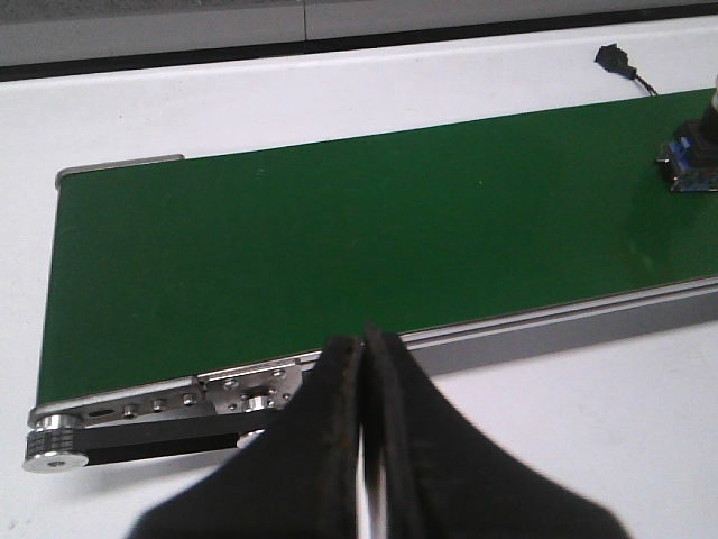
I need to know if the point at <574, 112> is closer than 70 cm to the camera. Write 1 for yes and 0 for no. 1
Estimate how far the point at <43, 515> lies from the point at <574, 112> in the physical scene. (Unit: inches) 16.4 in
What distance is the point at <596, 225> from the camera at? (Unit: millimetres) 339 mm
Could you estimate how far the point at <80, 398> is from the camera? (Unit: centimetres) 26.9 cm
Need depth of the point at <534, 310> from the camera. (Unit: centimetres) 30.6 cm
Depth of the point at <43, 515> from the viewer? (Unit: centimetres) 30.1 cm
